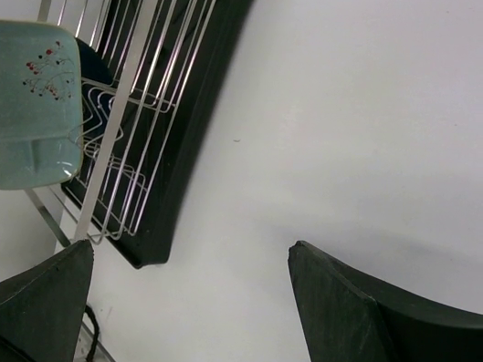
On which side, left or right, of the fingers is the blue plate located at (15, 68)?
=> Looks like left.
